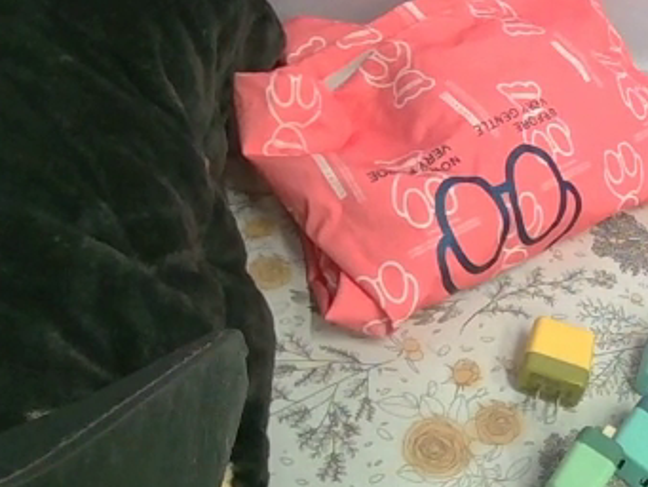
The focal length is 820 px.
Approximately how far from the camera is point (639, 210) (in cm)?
60.8

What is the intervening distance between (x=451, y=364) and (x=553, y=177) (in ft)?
0.461

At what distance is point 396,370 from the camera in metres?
0.502

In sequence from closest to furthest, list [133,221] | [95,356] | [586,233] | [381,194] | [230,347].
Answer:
[230,347], [95,356], [133,221], [381,194], [586,233]

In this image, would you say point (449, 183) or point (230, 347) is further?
point (449, 183)

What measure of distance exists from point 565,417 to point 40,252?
31.5 cm

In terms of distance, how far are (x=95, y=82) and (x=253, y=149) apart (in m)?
0.158

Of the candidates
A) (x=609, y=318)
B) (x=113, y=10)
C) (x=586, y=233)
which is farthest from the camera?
(x=586, y=233)

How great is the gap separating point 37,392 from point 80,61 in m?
0.177

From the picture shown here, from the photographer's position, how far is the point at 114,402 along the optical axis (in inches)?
4.46

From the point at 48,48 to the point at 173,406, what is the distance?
295mm

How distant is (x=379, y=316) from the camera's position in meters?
0.490

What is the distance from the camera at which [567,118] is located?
1.787 ft

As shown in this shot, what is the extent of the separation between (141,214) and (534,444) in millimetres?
258

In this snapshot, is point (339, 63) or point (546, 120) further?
point (339, 63)

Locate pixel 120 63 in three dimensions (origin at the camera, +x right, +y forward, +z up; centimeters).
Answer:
(-9.3, 41.4, 8.5)

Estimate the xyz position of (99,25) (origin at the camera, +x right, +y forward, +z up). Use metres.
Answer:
(-0.102, 0.411, 0.102)

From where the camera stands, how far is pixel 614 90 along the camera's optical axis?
57.1 centimetres

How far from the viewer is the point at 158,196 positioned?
0.389 m

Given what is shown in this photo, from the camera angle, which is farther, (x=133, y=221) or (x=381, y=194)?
(x=381, y=194)

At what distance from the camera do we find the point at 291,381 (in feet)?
1.619

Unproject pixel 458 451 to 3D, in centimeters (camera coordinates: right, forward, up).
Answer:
(7.8, 46.5, -12.0)

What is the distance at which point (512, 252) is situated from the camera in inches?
20.68
